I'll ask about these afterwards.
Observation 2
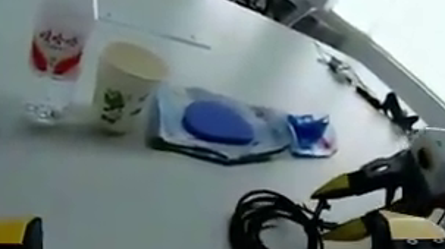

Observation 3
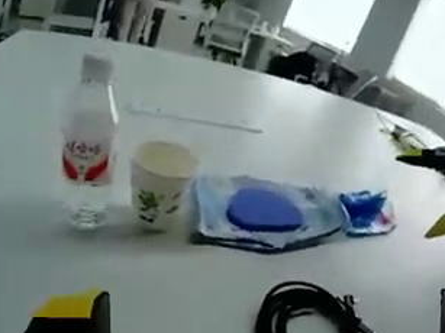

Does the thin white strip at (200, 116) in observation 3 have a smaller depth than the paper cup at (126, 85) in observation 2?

no

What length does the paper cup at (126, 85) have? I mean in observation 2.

0.091 meters

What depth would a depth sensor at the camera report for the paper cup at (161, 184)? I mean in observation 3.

0.283 meters

